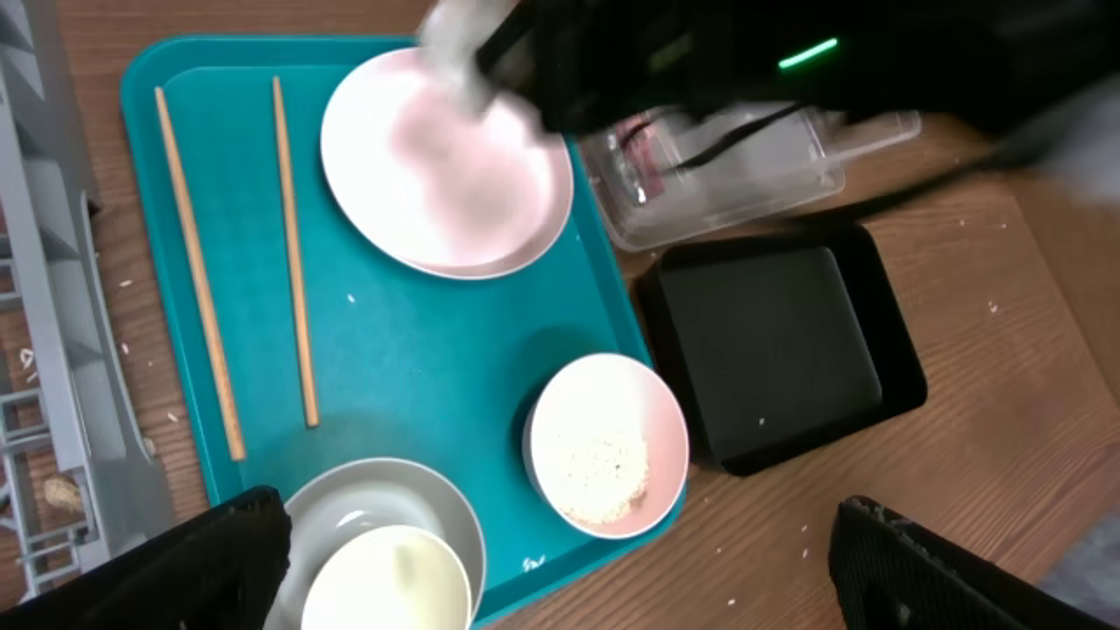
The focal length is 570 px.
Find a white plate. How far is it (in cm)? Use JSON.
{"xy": [448, 181], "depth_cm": 42.5}
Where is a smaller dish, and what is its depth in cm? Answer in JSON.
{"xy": [604, 438], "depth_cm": 41.1}
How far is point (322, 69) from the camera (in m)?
0.410
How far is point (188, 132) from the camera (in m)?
0.361
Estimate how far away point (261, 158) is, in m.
0.376
